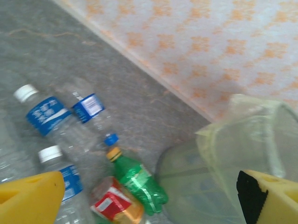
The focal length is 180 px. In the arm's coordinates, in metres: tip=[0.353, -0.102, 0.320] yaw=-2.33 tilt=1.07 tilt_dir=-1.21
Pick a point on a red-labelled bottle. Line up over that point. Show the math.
Red-labelled bottle: pixel (114, 205)
Where the gripper would land: (41, 196)
Offset right in the image ~ 0.109 m
Offset up in the image ~ -0.014 m
Image right, in the arm's axes = (cos(yaw), sin(yaw)) = (cos(-2.33), sin(-2.33)) = (-0.688, -0.725)
Image up, in the arm's axes = (-sin(yaw), cos(yaw)) = (0.725, -0.688)
Move = offset right * image right + offset up * image up = 0.109 * (-0.688, -0.725) + (-0.014) * (0.725, -0.688) = (-0.085, -0.069) m
Goal = tip + move = (0.353, -0.102) + (-0.085, -0.069) = (0.268, -0.171) m
Length of the move = sqrt((-0.085)**2 + (-0.069)**2) = 0.109 m
Lined up before moving (within 0.02 m)? 0.109 >= 0.02, so no
